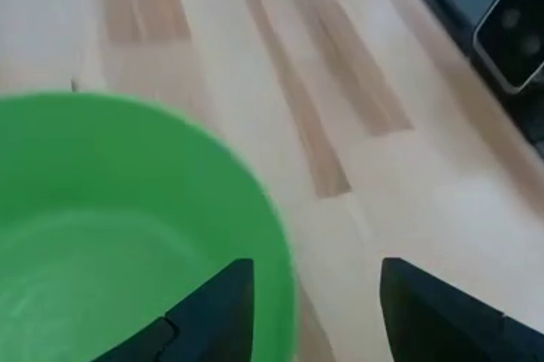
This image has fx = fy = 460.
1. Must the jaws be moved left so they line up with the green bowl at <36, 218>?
yes
